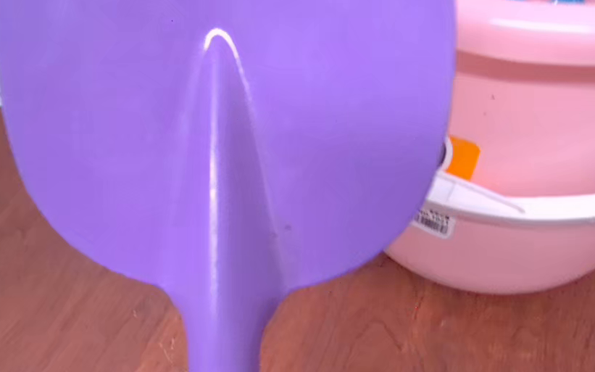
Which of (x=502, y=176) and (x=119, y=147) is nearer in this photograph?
(x=119, y=147)

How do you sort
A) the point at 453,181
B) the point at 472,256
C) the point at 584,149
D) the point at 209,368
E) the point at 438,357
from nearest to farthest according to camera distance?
the point at 209,368 → the point at 584,149 → the point at 453,181 → the point at 472,256 → the point at 438,357

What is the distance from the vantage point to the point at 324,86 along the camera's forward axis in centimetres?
7.9

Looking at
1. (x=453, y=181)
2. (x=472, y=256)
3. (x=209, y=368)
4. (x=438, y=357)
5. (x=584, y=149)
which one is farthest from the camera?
(x=438, y=357)

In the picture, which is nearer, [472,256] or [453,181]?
[453,181]

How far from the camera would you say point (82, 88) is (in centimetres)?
7.9

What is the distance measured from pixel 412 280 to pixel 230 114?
0.249m

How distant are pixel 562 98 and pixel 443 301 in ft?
0.518

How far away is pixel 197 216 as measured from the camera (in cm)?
7.6

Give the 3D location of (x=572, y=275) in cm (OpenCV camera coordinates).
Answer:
(13.5, 4.3, 26.2)

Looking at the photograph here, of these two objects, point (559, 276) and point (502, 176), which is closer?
point (502, 176)

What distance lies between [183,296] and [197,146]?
0.89 inches

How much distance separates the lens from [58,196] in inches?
3.19

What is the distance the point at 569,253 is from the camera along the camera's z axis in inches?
9.41

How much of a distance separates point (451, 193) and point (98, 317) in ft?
0.761

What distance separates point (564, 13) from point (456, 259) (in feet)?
0.440

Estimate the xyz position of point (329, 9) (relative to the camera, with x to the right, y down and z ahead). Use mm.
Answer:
(4, -25, 78)

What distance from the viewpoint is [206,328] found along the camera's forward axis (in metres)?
0.073

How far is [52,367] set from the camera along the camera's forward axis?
28.3 cm

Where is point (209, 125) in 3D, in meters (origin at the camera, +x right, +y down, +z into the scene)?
(-0.014, -0.009, 0.077)

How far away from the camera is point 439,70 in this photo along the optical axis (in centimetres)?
7.9

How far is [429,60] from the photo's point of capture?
7.9 cm

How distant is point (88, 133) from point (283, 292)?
1.63 inches
